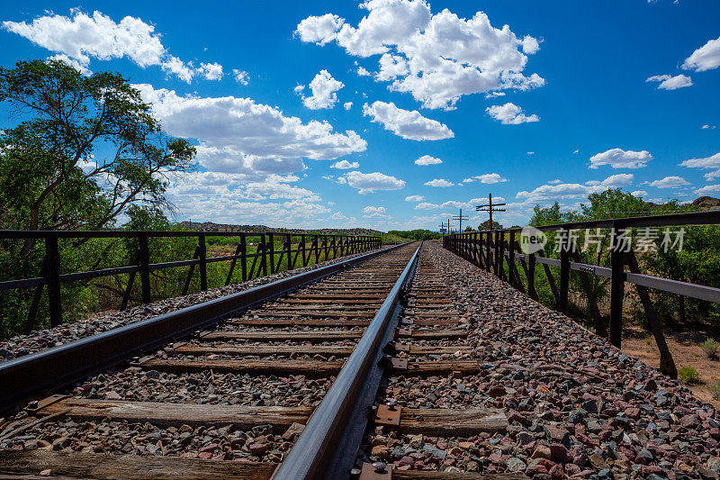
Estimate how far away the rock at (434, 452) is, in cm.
174.8
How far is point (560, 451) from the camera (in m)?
1.718
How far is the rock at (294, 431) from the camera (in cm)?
182.9
